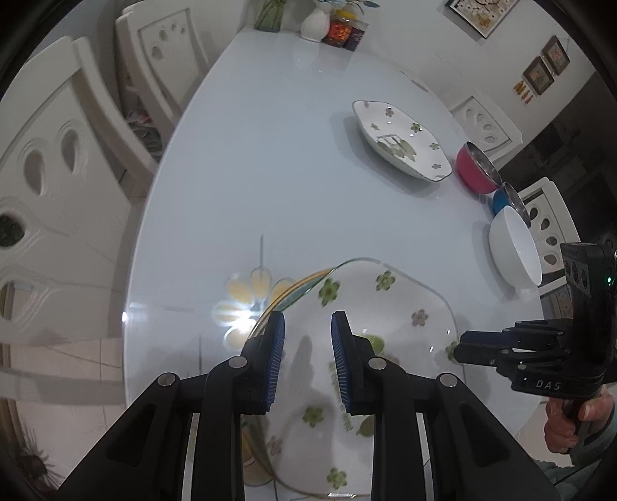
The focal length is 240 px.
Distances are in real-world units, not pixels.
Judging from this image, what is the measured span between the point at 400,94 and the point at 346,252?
23.17 inches

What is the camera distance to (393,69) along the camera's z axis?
0.671 m

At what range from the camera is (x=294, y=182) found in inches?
9.81

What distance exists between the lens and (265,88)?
0.322m

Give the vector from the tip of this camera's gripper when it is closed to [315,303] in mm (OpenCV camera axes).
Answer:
(6, -5, 22)

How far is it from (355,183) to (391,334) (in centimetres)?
18.3

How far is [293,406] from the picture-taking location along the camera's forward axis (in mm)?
142

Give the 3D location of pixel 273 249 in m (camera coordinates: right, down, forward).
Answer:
(-0.029, -0.007, 0.210)

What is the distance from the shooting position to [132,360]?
13.4 cm

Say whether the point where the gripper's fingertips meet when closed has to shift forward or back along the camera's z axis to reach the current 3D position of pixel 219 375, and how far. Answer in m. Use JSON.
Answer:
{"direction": "back", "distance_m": 0.062}

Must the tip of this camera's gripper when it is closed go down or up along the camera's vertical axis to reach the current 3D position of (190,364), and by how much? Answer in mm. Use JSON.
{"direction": "down", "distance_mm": 46}

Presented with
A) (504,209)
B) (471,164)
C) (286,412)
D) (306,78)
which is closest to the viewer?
(286,412)

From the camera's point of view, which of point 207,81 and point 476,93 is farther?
point 476,93

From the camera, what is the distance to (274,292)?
0.638ft

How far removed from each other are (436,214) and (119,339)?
1.579ft

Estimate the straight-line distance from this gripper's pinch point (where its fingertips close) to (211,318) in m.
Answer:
0.085

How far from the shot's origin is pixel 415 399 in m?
0.063

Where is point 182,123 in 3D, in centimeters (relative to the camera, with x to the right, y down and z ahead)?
(-16.1, -17.3, 24.0)

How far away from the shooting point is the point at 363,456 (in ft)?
0.459

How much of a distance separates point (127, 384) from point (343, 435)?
17.3cm

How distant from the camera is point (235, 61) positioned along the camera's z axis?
349mm

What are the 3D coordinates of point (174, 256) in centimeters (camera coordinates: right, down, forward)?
(-11.2, 0.0, 17.9)

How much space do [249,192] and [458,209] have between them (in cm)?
34.0

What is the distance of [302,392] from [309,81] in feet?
1.645

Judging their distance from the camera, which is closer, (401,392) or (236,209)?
(401,392)

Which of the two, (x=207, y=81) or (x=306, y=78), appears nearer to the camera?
(x=207, y=81)

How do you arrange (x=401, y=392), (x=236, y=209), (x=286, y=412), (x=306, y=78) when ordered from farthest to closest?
(x=306, y=78), (x=236, y=209), (x=286, y=412), (x=401, y=392)
